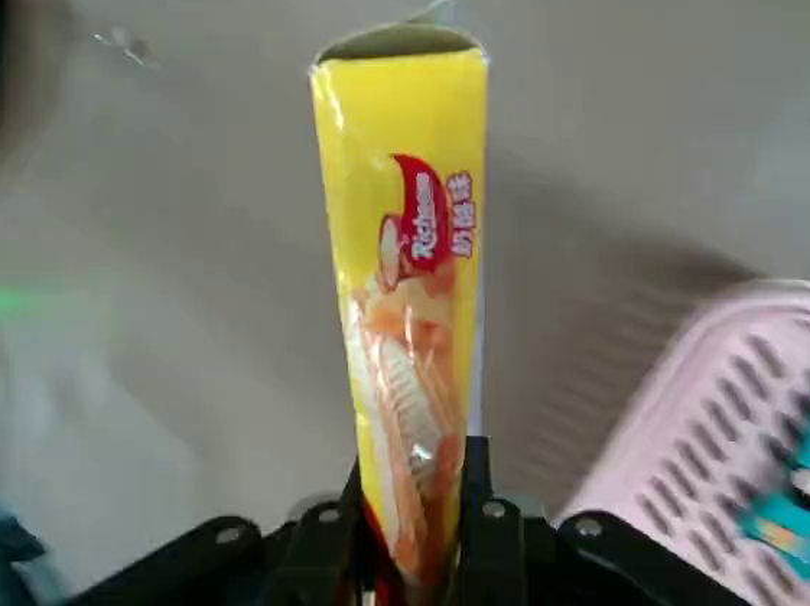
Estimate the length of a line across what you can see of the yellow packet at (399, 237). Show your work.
Real span ≈ 10.6 cm
Edge pixels: (399, 25), (399, 567)
Span in the image = 567 - 25 = 542 px
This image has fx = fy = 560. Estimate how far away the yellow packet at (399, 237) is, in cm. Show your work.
Depth = focal length × real span / span in the image = 560 × 10.6 / 542 = 11.0 cm
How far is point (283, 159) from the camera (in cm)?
53.6
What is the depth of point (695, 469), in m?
0.40
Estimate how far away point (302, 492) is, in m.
0.57
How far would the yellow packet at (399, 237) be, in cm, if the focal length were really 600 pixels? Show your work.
Depth = focal length × real span / span in the image = 600 × 10.6 / 542 = 11.7 cm
